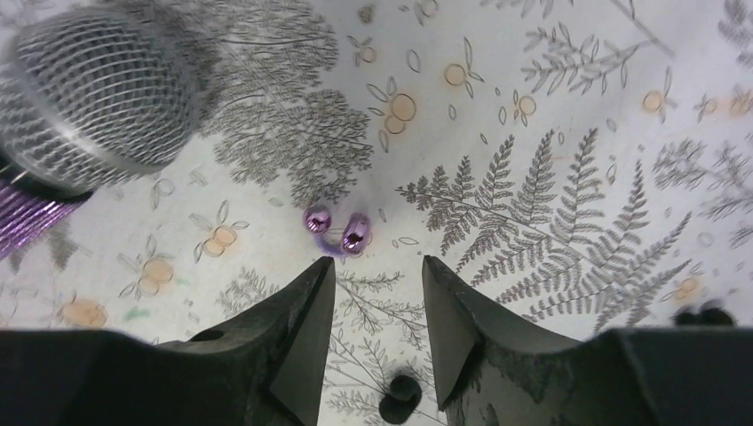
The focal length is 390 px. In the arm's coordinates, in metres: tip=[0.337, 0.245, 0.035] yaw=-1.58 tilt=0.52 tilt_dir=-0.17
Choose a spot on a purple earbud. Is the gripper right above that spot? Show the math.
Purple earbud: pixel (355, 234)
Spot straight below the gripper: (373, 236)
Error right in the picture ≈ -0.008 m
Error up in the picture ≈ 0.006 m
Picture right, in the arm's axes = (cos(yaw), sin(yaw)) = (cos(-1.58), sin(-1.58)) = (-0.009, -1.000)
Picture up, in the arm's axes = (-sin(yaw), cos(yaw)) = (1.000, -0.009)
Move = error right * picture right + error up * picture up = -0.008 * (-0.009, -1.000) + 0.006 * (1.000, -0.009) = (0.006, 0.008) m
Target = tip + move = (0.337, 0.245) + (0.006, 0.008) = (0.343, 0.253) m
Length of the move = sqrt(0.006^2 + 0.008^2) = 0.010 m
Lined up (within 0.02 m)? 0.010 < 0.02, so yes
